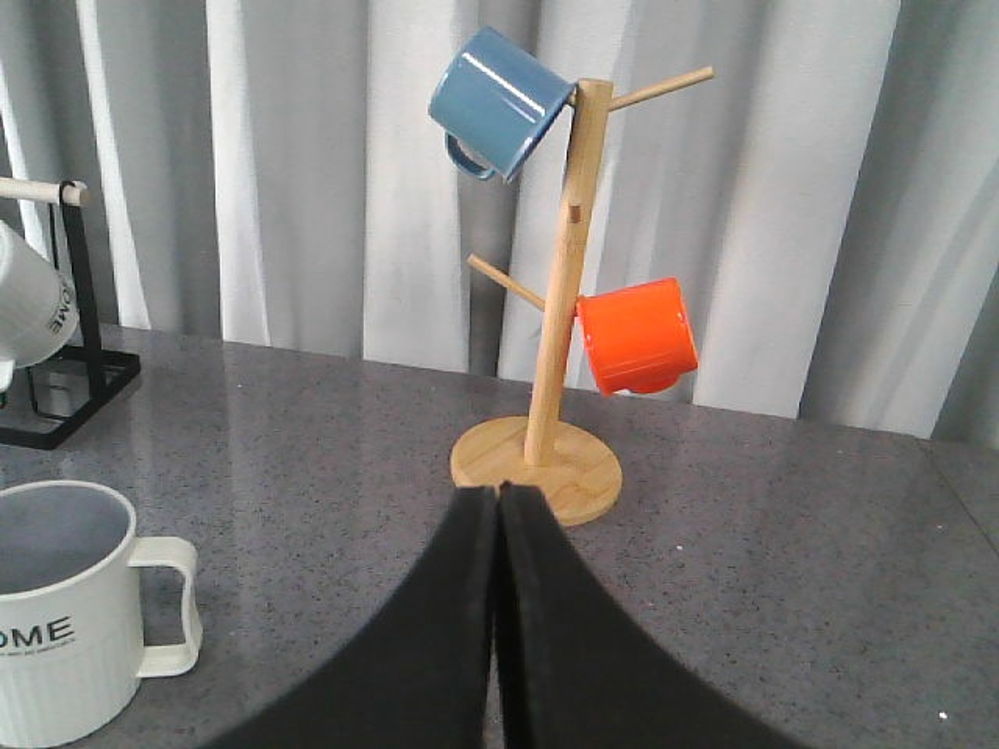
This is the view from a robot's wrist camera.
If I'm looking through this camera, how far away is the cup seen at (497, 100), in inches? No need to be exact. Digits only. 18
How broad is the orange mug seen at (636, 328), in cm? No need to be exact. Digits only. 7
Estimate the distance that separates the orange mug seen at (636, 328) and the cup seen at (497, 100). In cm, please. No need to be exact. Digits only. 17
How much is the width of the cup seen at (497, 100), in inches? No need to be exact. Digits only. 3
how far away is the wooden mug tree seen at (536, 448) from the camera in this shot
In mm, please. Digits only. 573
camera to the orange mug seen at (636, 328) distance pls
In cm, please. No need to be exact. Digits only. 50
